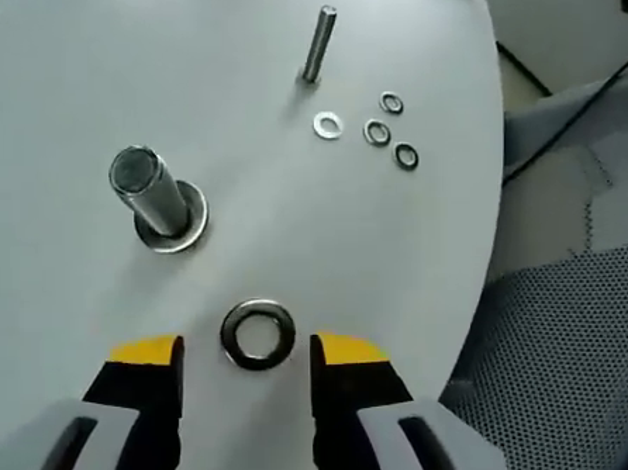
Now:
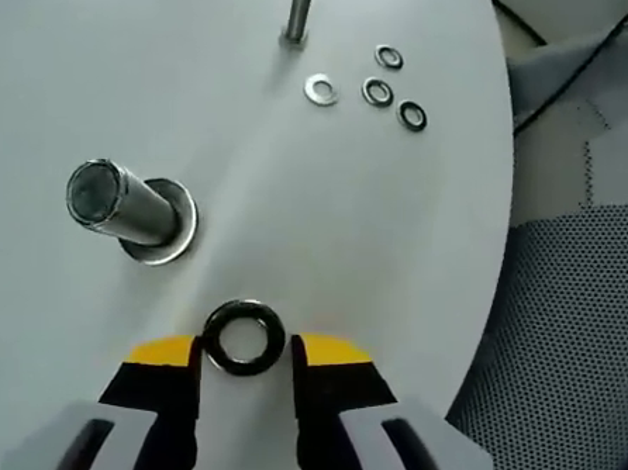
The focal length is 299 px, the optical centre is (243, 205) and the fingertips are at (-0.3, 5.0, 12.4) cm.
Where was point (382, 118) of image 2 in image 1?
[379, 156]
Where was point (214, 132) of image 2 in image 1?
[230, 151]
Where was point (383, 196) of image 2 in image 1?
[374, 223]
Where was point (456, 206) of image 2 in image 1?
[441, 239]
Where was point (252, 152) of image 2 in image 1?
[262, 172]
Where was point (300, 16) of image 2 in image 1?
[316, 60]
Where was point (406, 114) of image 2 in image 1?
[400, 155]
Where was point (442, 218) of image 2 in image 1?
[427, 249]
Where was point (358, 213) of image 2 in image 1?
[350, 235]
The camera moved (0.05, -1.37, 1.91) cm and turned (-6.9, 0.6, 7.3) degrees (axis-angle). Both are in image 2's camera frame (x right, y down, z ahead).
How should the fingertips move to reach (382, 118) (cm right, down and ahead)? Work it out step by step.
Same point in image 1: (379, 156)
Lens distortion: too large to triangulate
Depth by eye ~ 14.5 cm
Right of the camera ~ 7.5 cm
Down from the camera ~ -4.7 cm
Offset = (right, down, depth) - fingertips = (7.5, -4.7, 14.5) - (-0.3, 5.0, 12.4) = (7.8, -9.7, 2.1) cm
If I closed now, would that point be between the fingertips? no
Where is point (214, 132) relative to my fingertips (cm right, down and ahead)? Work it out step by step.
Same point in image 1: (230, 151)
Lens distortion: small
With the camera's turn undone = (230, 151) rotated by (6.9, -0.6, -7.3) degrees = (217, 115)
Parallax in y = 115 - 132 = -17 px
Pixels from centre = 115 - 205 = -90 px
Depth = (focal length * move down - pixels from centre * move ahead) / parallax = (299 * (-1.37) - (-90) * 1.91) / (-17) = (-409.63 - (-171.9)) / (-17) = -237.73 / (-17) = 14.0 cm
Right of the camera = (x - centre x) * depth / focal length = (214 - 243) * 14.0 / 299 = -1.4 cm
Down from the camera = (y - centre y) * depth / focal length = (132 - 205) * 14.0 / 299 = -3.4 cm
Offset = (right, down, depth) - fingertips = (-1.4, -3.4, 14.0) - (-0.3, 5.0, 12.4) = (-1.1, -8.4, 1.6) cm
If I closed now, would that point be between the fingertips? no
